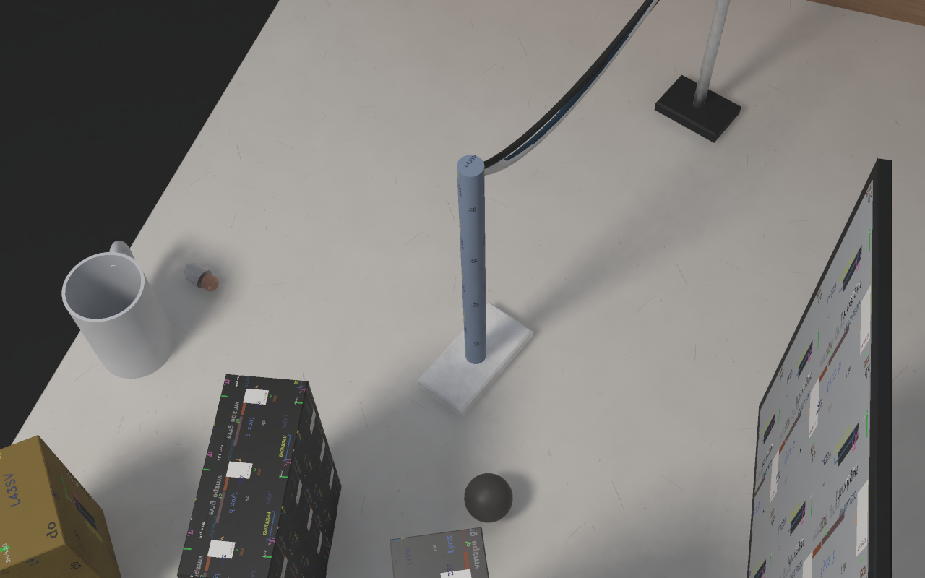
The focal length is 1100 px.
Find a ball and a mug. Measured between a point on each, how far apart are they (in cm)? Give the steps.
Ball: at (488, 498), depth ≈ 94.5 cm
Mug: at (128, 331), depth ≈ 99.3 cm
Offset in the image plane ≈ 35.3 cm
Depth offset = 99.3 − 94.5 = 4.8 cm
Distance = √(offset in the image plane² + depth offset²) = √(35.3² + 4.8²) = 35.6 cm
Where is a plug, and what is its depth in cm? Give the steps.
Position in the image: (200, 277)
Edges: (185, 267), (216, 287)
Size in pixels = √((216 − 185)² + (287 − 267)²) = 37 px
Physical size ≈ 3.8 cm
Distance = focal length × physical size / size in pixels = 1100 × 3.8 / 37 = 113.0 cm
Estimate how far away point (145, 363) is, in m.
1.044
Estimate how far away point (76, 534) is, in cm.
84.9
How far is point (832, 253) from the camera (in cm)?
68.2
